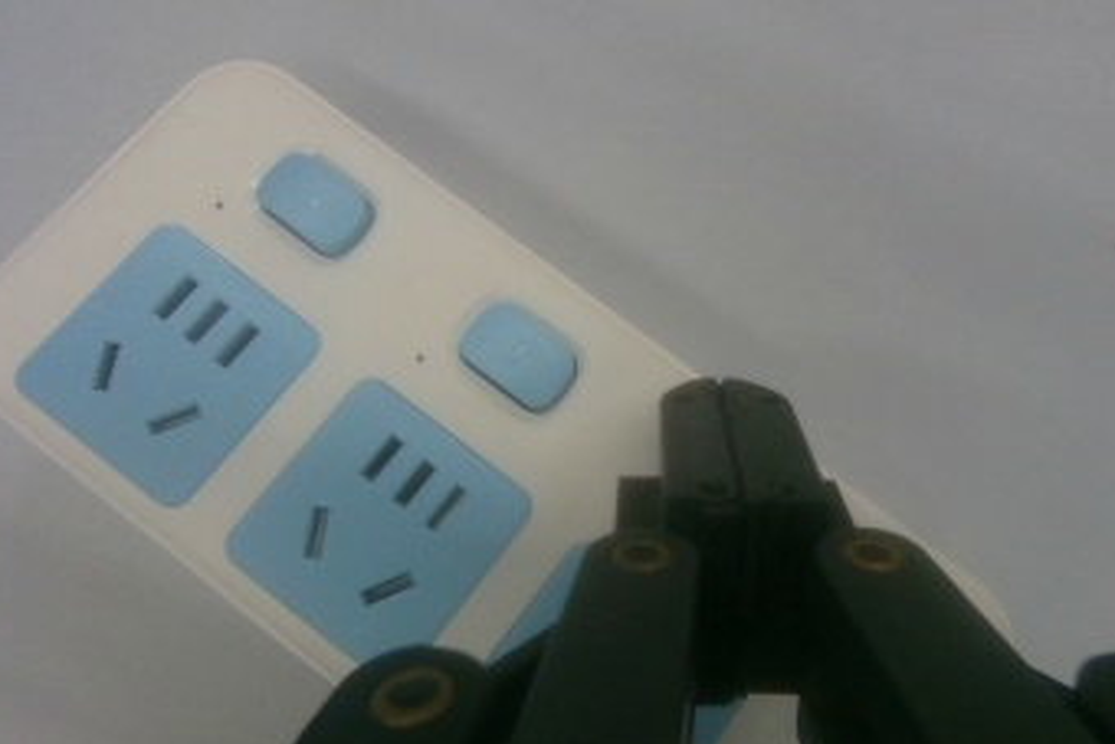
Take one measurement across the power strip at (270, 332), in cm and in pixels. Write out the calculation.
Physical span ≈ 9.7 cm
Opposite edges: (87, 186), (558, 563)
Apparent span = √((558 - 87)² + (563 - 186)²) = 603 px
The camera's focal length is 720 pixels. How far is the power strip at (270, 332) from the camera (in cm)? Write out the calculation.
Depth = focal length · physical span / apparent span = 720 · 9.7 / 603 = 11.6 cm
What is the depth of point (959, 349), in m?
0.149
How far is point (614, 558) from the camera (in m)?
0.072
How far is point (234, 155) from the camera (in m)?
0.116
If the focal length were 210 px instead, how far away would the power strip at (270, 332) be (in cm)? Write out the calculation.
Depth = focal length · physical span / apparent span = 210 · 9.7 / 603 = 3.4 cm
